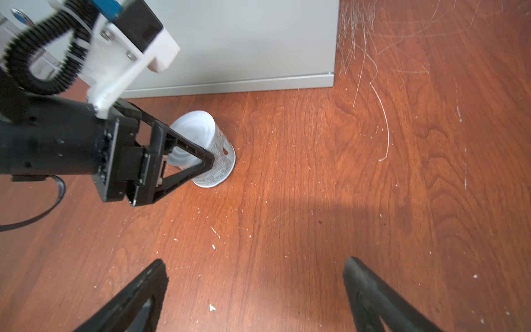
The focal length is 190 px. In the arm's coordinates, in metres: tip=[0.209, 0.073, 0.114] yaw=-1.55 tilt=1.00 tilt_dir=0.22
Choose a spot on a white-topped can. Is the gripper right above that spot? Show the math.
White-topped can: at (196, 126)
Spot straight below the gripper: (286, 269)
Offset right in the image ≈ -0.089 m
Offset up in the image ≈ 0.148 m
Image right, in the arm's axes = (cos(yaw), sin(yaw)) = (cos(-1.55), sin(-1.55)) = (0.021, -1.000)
Image up, in the arm's axes = (-sin(yaw), cos(yaw)) = (1.000, 0.021)
Move = offset right × image right + offset up × image up = -0.089 × (0.021, -1.000) + 0.148 × (1.000, 0.021) = (0.146, 0.092) m
Goal = tip + move = (0.209, 0.073) + (0.146, 0.092) = (0.355, 0.165) m
Length of the move = √(0.146² + 0.092²) = 0.173 m
Lined up (within 0.02 m)? 0.173 ≥ 0.02, so no
